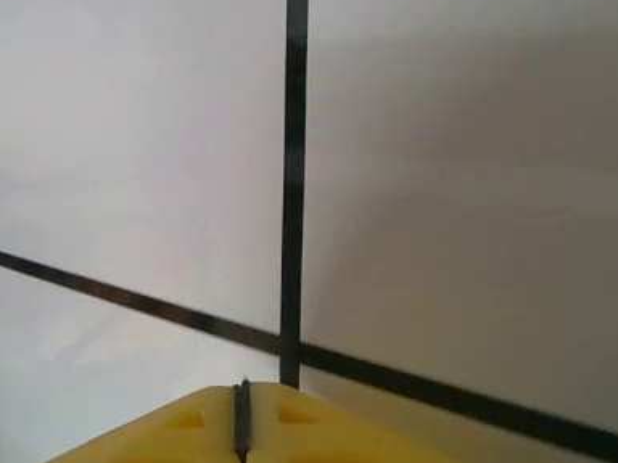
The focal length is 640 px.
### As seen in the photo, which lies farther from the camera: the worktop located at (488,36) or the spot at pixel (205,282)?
The spot at pixel (205,282).

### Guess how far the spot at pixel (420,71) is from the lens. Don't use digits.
Nine centimetres.

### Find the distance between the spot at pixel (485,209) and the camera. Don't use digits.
Eight centimetres.

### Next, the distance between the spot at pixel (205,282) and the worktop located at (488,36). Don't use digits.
Six centimetres.

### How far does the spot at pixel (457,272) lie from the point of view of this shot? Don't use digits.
Nine centimetres.

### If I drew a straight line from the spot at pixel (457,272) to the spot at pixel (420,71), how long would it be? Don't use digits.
Three centimetres.

